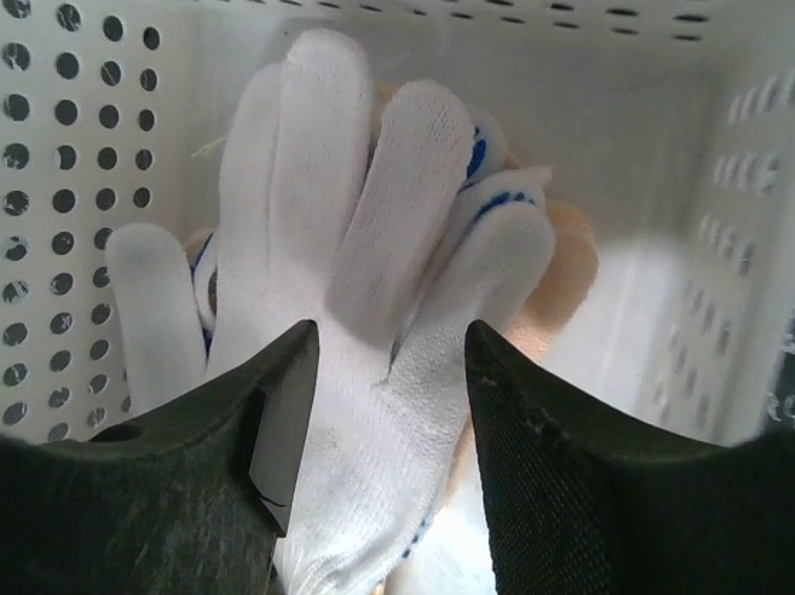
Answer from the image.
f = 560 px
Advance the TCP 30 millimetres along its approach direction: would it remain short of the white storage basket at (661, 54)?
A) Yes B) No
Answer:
A)
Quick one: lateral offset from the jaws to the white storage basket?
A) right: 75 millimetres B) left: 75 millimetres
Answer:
A)
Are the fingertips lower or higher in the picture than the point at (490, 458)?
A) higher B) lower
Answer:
A)
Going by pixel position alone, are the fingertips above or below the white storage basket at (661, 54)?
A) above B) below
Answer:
B)
